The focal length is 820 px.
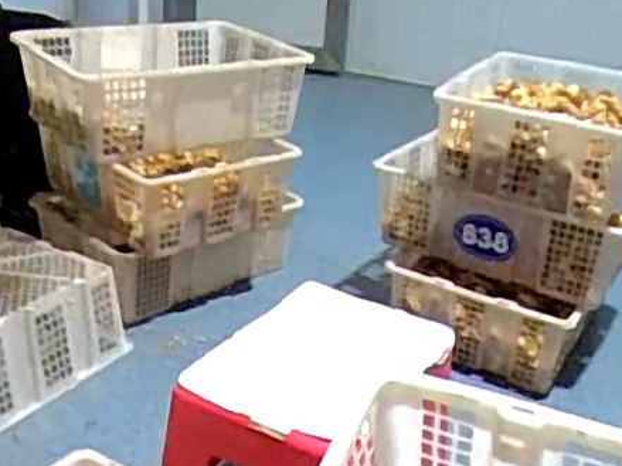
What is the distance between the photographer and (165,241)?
136.5 centimetres

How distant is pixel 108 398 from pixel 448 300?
586mm

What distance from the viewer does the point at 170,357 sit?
1412mm

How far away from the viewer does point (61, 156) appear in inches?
56.09

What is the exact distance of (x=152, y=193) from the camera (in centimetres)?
131.8

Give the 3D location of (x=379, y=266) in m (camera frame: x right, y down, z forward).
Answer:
(0.143, 0.072, 1.724)

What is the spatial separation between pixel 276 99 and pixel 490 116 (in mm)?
377

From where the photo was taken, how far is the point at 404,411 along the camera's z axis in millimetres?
608

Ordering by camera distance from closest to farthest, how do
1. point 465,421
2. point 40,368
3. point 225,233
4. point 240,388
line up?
point 465,421 < point 240,388 < point 40,368 < point 225,233

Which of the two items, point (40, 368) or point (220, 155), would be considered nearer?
point (40, 368)

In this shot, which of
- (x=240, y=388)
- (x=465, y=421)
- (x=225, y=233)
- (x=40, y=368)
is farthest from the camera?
(x=225, y=233)

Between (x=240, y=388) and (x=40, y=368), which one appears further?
(x=40, y=368)

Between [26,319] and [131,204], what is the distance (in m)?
0.26

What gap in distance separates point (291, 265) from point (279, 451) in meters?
0.84

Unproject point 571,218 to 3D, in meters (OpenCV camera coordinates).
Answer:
(0.402, -0.022, 1.261)

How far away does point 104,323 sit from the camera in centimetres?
133.2

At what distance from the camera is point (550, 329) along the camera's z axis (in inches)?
51.86

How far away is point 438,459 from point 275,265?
102.7 cm

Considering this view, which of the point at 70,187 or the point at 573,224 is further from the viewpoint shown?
the point at 70,187

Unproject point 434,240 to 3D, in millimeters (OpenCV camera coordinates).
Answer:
(216, 12, 1430)

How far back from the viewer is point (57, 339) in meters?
1.26

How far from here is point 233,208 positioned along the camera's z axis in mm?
1392

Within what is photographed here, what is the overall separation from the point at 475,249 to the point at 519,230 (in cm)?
9.6
